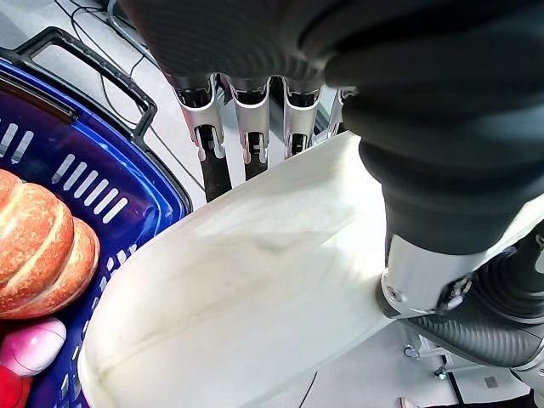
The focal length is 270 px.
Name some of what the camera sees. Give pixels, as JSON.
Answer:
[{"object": "white stalk", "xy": [255, 298]}]

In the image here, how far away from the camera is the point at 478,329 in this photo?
6.83 inches

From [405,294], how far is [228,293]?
0.236 ft

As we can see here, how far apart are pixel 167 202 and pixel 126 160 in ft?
0.23

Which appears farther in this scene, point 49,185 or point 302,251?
point 49,185

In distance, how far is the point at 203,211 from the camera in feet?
0.42

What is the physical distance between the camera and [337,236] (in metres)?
0.12

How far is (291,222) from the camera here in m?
0.12

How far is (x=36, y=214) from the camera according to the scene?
255 millimetres

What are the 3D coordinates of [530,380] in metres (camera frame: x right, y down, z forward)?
(0.177, 0.111, 0.184)

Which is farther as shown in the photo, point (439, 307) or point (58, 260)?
point (58, 260)

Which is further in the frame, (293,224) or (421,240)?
(293,224)

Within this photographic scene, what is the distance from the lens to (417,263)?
0.08 m

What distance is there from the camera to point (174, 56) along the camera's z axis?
0.07 meters

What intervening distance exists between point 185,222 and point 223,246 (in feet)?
0.08

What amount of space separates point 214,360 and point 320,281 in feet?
0.19

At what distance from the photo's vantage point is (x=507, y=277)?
0.16 meters

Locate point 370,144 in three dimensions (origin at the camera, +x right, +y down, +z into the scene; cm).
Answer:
(2.2, -1.8, 6.3)
